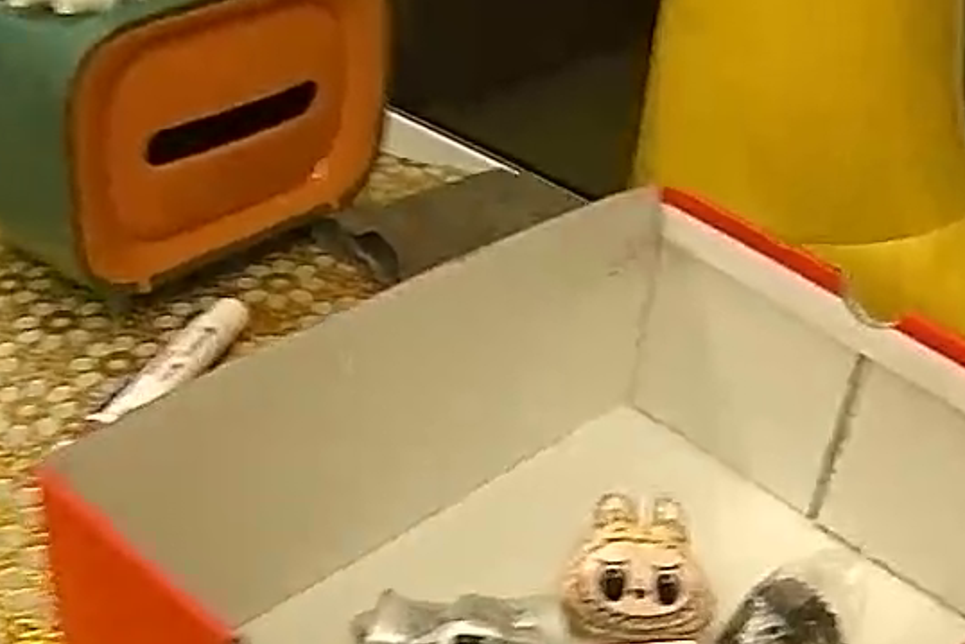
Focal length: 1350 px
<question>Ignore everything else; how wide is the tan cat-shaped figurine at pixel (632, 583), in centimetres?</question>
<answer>4.6cm</answer>
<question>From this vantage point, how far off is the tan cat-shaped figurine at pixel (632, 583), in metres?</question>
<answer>0.457m</answer>
